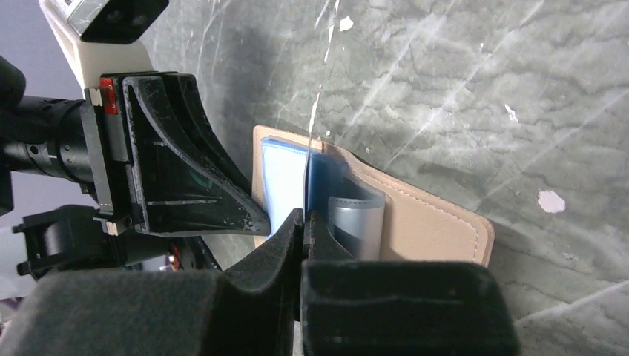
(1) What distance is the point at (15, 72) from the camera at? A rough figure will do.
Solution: ~20 cm
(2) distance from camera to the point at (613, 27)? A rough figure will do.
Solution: ~8 cm
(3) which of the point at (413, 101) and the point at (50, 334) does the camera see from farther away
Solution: the point at (413, 101)
